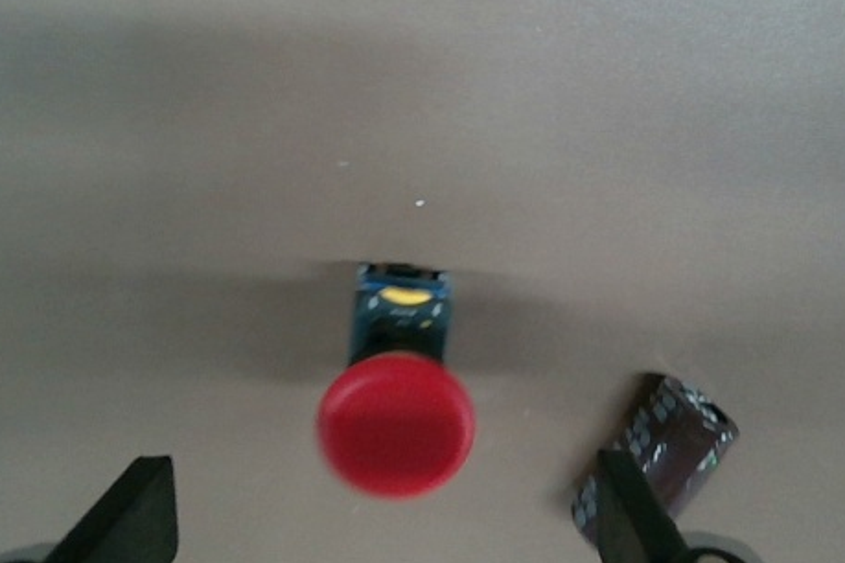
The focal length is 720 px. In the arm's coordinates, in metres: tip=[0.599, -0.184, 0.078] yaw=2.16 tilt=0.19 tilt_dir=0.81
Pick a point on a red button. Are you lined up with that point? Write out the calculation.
Red button: at (394, 416)
Where the gripper would land: (390, 452)
Gap right in the image ≈ 0.001 m
Gap up in the image ≈ 0.009 m
Image right, in the arm's axes = (cos(yaw), sin(yaw)) = (cos(2.16), sin(2.16)) = (-0.556, 0.831)
Image up, in the arm's axes = (-sin(yaw), cos(yaw)) = (-0.831, -0.556)
Move = gap right × image right + gap up × image up = 0.001 × (-0.556, 0.831) + 0.009 × (-0.831, -0.556) = (-0.008, -0.004) m
New position = tip + move = (0.599, -0.184) + (-0.008, -0.004) = (0.591, -0.188) m
Length of the move = √((-0.008)² + (-0.004)²) = 0.009 m
Lined up (within 0.02 m)? 0.009 < 0.02, so yes
